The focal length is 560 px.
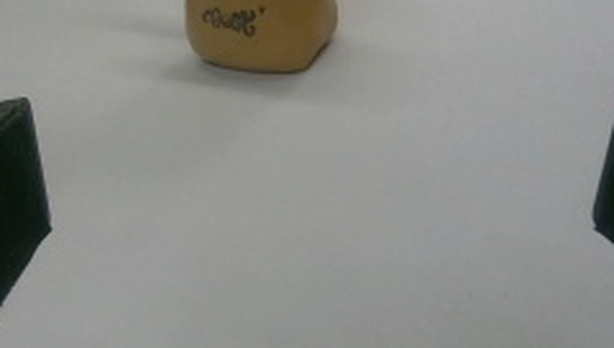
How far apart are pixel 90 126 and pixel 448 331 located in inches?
7.84

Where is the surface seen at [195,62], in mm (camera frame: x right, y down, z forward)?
(-65, -65, 319)

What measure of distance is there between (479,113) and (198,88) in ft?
0.473

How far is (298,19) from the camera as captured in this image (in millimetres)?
279

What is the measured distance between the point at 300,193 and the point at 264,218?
18 mm

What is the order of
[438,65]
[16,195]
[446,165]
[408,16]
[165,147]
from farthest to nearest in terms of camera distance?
[408,16], [438,65], [165,147], [446,165], [16,195]

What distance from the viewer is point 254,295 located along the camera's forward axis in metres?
0.183

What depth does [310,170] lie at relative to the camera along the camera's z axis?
0.749 feet

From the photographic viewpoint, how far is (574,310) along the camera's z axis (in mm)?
166

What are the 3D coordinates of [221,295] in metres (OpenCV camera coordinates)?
(-0.028, 0.039, 0.184)

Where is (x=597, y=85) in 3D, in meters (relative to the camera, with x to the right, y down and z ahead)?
(0.127, -0.039, 0.248)

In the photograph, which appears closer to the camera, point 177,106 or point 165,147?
point 165,147

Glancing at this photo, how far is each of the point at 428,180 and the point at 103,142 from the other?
153 mm

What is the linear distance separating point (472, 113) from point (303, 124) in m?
0.074

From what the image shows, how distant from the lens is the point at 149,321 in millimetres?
180

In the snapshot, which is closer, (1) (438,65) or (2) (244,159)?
(2) (244,159)

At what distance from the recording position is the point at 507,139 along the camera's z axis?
8.94 inches

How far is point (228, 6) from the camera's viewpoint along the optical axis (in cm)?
27.7

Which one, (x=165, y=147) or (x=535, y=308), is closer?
(x=535, y=308)

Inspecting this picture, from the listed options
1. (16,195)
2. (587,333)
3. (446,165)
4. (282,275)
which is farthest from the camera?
(446,165)

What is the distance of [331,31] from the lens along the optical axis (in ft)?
1.012

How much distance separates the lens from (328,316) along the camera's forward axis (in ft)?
0.571

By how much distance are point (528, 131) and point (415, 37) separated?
10.4 centimetres
